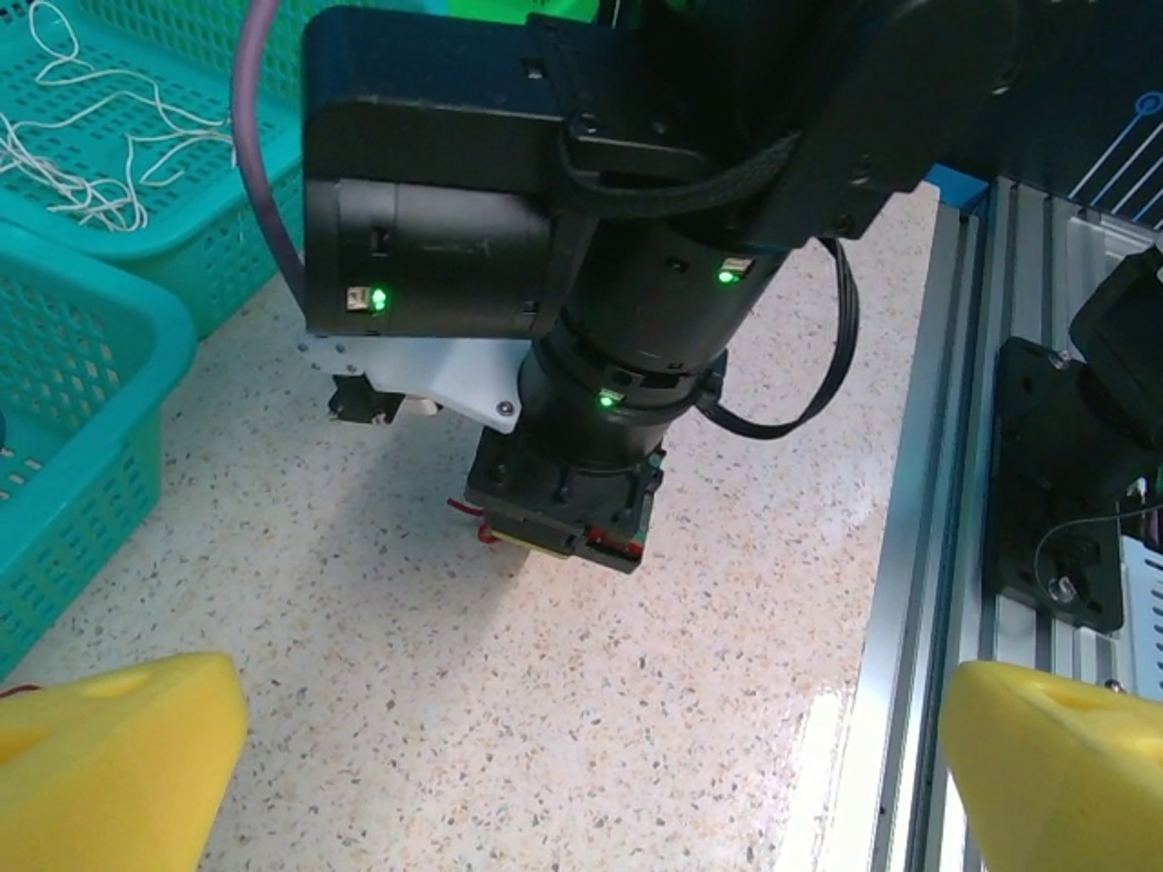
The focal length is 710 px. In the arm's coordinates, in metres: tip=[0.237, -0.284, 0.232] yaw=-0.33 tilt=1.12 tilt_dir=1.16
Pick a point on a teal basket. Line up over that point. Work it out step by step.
Teal basket: at (95, 340)
Spot straight below the gripper: (501, 865)
Offset right in the image ≈ -0.179 m
Offset up in the image ≈ 0.166 m
Image right, in the arm's axes = (cos(yaw), sin(yaw)) = (cos(-0.33), sin(-0.33)) = (0.946, -0.324)
Image up, in the arm's axes = (-sin(yaw), cos(yaw)) = (0.324, 0.946)
Move = offset right × image right + offset up × image up = -0.179 × (0.946, -0.324) + 0.166 × (0.324, 0.946) = (-0.116, 0.215) m
Goal = tip + move = (0.237, -0.284) + (-0.116, 0.215) = (0.121, -0.069) m
Length of the move = √((-0.116)² + 0.215²) = 0.244 m
Lined up before the move (within 0.02 m)? 0.244 ≥ 0.02, so no
